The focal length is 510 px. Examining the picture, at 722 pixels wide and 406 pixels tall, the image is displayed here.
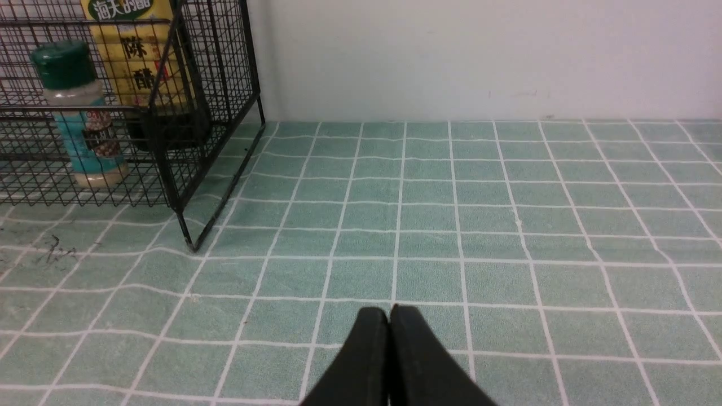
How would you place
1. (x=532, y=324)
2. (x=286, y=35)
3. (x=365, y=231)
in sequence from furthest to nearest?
(x=286, y=35)
(x=365, y=231)
(x=532, y=324)

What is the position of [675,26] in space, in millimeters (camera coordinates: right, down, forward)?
(306, -187, 518)

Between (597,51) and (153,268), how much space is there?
0.477 m

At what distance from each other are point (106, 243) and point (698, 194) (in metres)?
0.502

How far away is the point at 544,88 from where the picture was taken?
0.565m

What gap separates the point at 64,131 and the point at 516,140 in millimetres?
419

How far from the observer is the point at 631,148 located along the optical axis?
1.714ft

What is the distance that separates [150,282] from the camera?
376mm

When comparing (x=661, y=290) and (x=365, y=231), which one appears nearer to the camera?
(x=661, y=290)

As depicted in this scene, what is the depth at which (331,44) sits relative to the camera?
55.4cm

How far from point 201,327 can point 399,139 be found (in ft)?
1.010

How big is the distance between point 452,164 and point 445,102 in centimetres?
10.9

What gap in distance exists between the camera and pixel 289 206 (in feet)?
1.499

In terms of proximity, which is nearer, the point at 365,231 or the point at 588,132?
the point at 365,231

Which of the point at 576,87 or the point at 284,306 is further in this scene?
the point at 576,87

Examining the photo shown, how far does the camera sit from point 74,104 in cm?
35.5

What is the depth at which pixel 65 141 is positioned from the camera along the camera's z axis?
39.6cm

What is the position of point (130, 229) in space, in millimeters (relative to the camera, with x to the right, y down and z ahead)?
(-205, 14, 437)

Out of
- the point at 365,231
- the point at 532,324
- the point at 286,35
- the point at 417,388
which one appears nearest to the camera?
the point at 417,388

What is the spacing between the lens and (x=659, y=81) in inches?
21.70

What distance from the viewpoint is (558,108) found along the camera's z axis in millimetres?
576

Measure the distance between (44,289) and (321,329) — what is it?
0.694 feet

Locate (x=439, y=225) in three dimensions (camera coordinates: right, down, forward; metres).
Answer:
(0.056, 0.011, 0.422)
